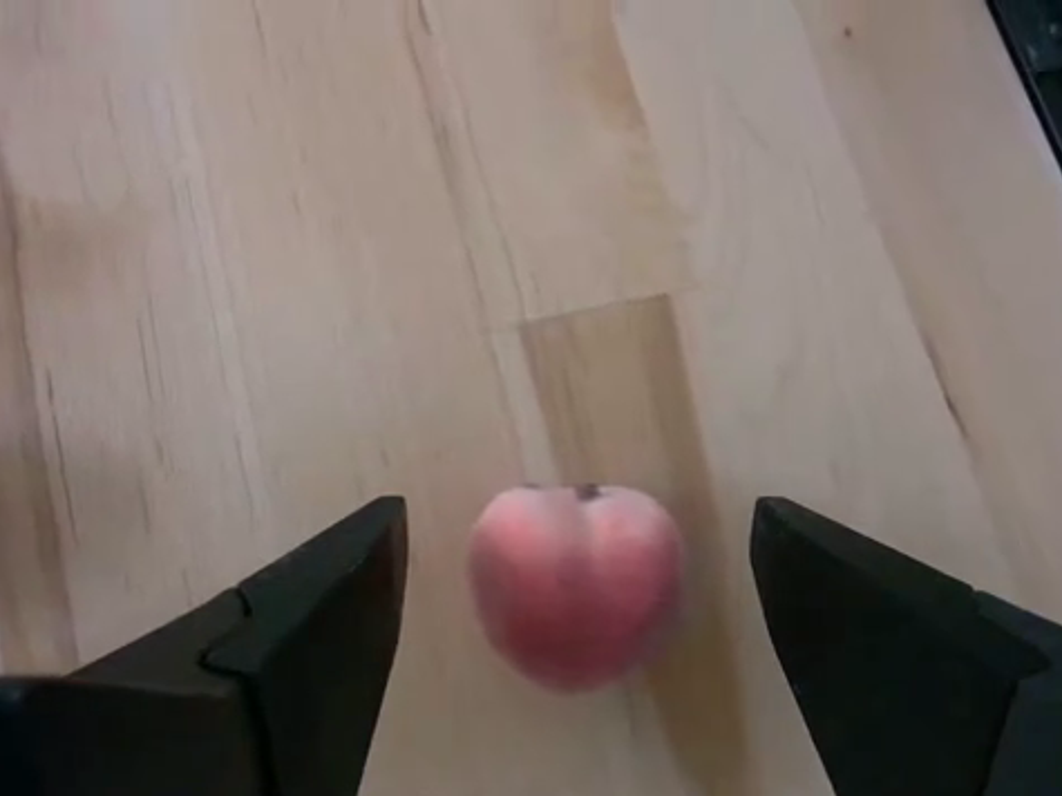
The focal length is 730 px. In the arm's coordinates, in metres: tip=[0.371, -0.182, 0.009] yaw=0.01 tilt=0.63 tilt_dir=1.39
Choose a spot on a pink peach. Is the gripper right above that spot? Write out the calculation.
Pink peach: at (575, 575)
Where the gripper would land: (594, 536)
Gap right in the image ≈ -0.004 m
Gap up in the image ≈ -0.006 m
Image right, in the arm's axes = (cos(yaw), sin(yaw)) = (cos(0.01), sin(0.01)) = (1.000, 0.010)
Image up, in the arm's axes = (-sin(yaw), cos(yaw)) = (-0.010, 1.000)
Move = gap right × image right + gap up × image up = -0.004 × (1.000, 0.010) + (-0.006) × (-0.010, 1.000) = (-0.004, -0.006) m
Goal = tip + move = (0.371, -0.182) + (-0.004, -0.006) = (0.367, -0.188) m
Distance to move = √((-0.004)² + (-0.006)²) = 0.007 m
Lined up (within 0.02 m)? 0.007 < 0.02, so yes
